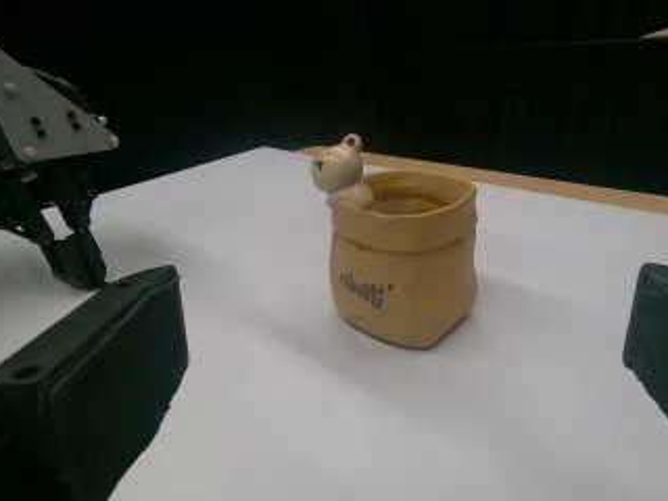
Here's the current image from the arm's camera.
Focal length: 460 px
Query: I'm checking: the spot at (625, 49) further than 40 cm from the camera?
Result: Yes
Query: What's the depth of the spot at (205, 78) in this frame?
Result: 113.4 cm
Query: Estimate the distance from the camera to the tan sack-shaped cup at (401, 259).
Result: 21.9 cm
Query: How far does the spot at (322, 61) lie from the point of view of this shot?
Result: 146.2 cm
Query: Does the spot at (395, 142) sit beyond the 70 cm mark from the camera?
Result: Yes
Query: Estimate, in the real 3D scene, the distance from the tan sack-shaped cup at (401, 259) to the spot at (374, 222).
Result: 2.3 cm
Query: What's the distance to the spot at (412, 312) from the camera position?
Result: 22.9 cm
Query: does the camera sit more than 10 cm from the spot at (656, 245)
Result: Yes
